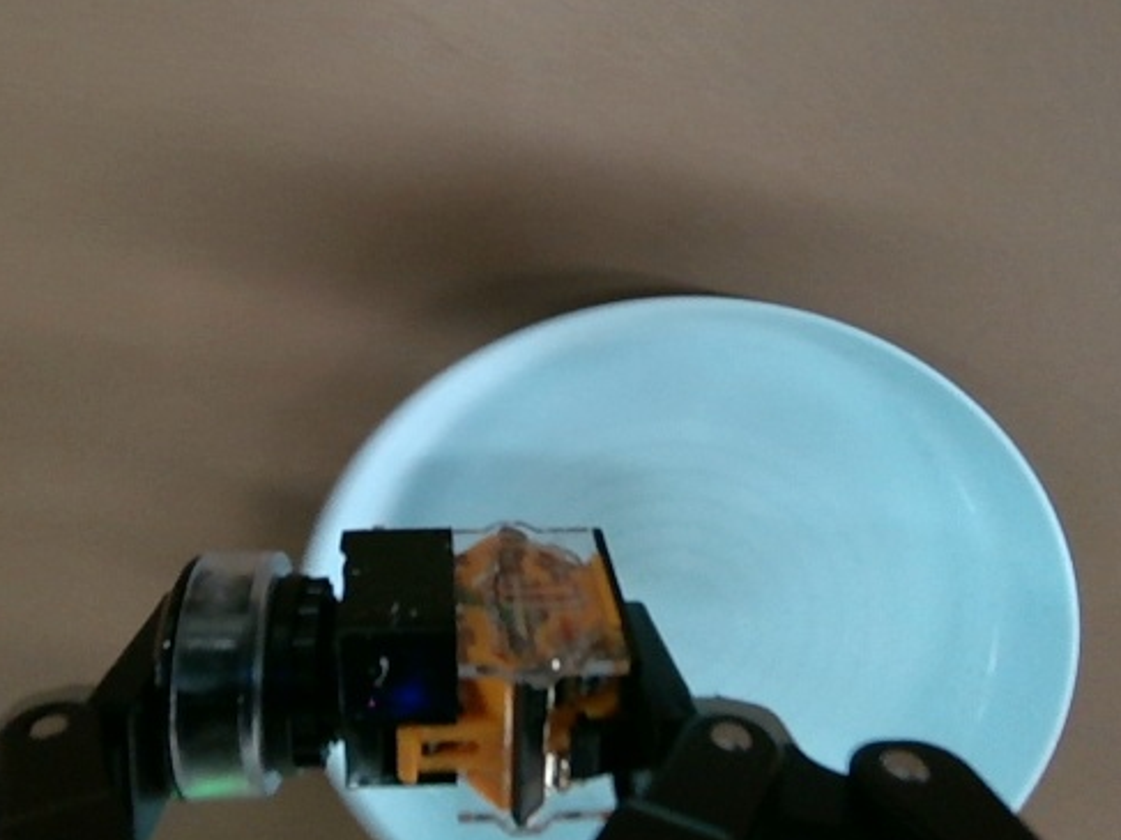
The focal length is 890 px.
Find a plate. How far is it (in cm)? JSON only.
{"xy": [839, 539], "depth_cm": 22.8}
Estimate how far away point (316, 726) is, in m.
0.125
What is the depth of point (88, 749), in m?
0.106
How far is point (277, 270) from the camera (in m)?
0.221
